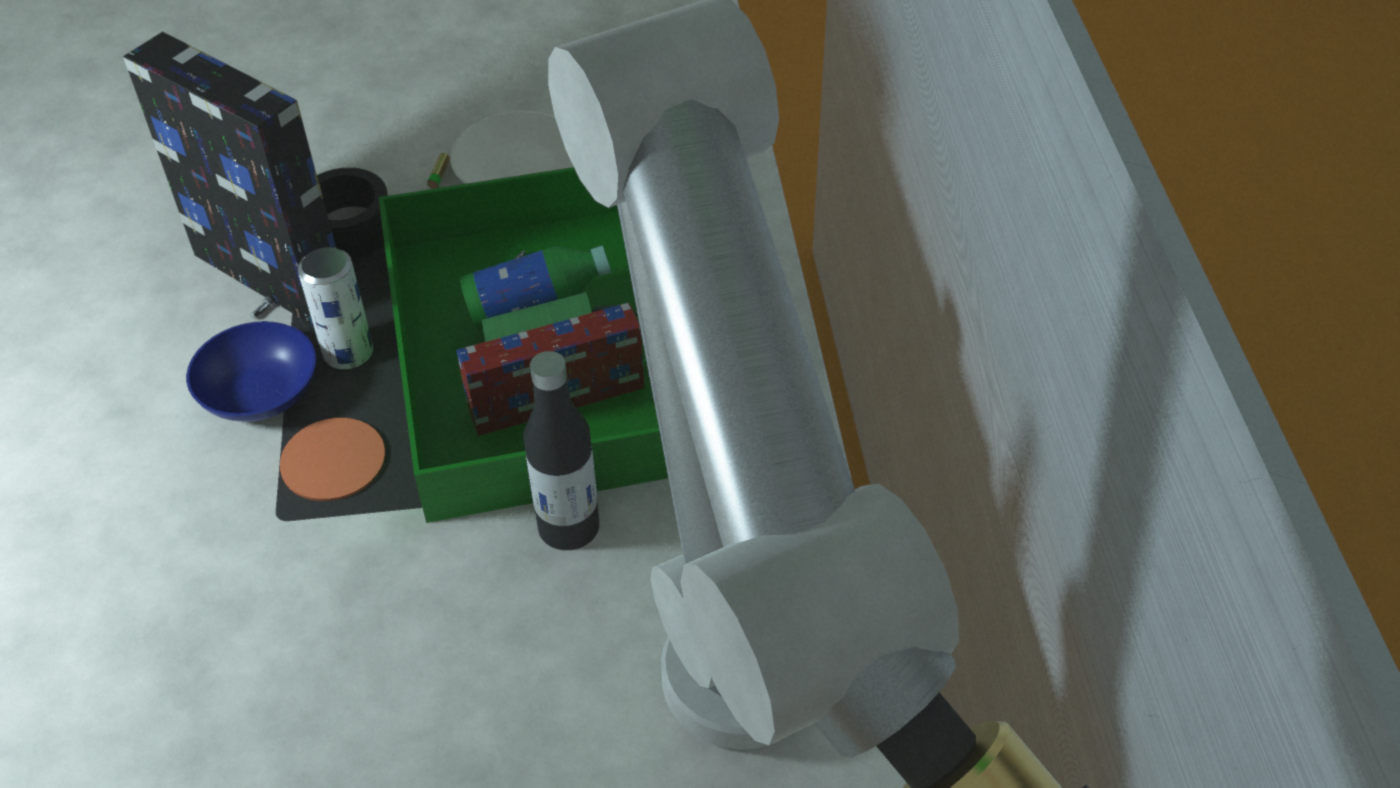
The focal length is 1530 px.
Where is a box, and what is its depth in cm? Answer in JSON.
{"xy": [233, 167], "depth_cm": 153.4}
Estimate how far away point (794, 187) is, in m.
2.75
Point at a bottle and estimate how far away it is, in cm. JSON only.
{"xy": [531, 281], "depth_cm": 158.8}
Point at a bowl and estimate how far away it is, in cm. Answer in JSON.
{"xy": [251, 371], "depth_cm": 161.0}
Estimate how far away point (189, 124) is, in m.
1.53
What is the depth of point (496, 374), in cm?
149.3
